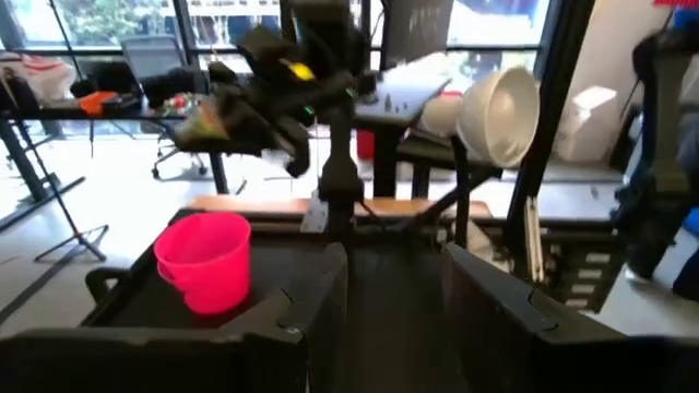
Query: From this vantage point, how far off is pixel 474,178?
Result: 64.4 cm.
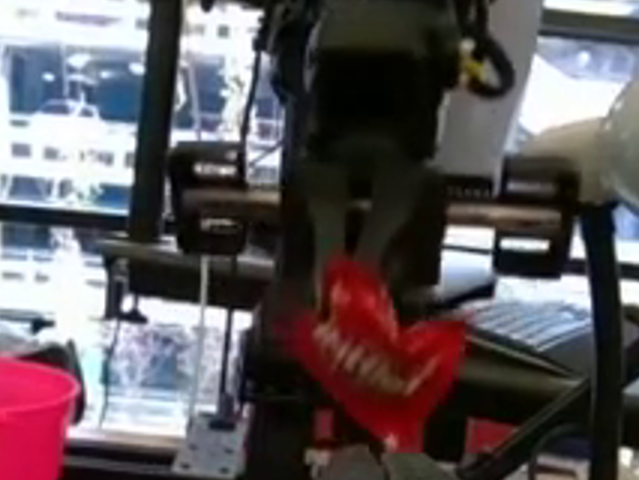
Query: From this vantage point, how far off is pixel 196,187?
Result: 45.4 cm.
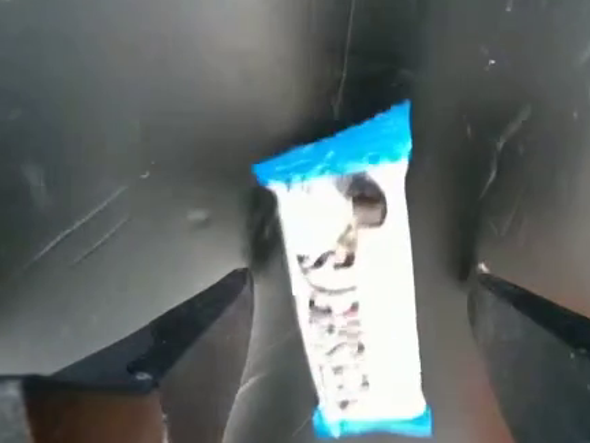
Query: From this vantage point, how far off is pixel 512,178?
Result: 9.7 cm.
